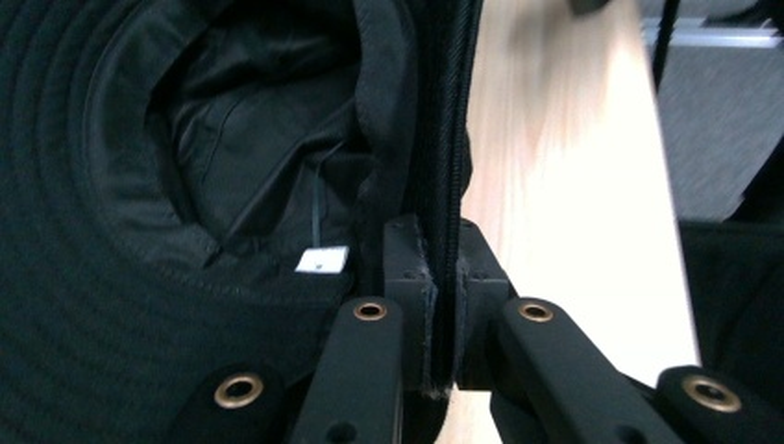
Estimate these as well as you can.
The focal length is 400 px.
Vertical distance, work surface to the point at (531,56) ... 0.000 m
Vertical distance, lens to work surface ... 0.193 m
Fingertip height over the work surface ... 0.088 m
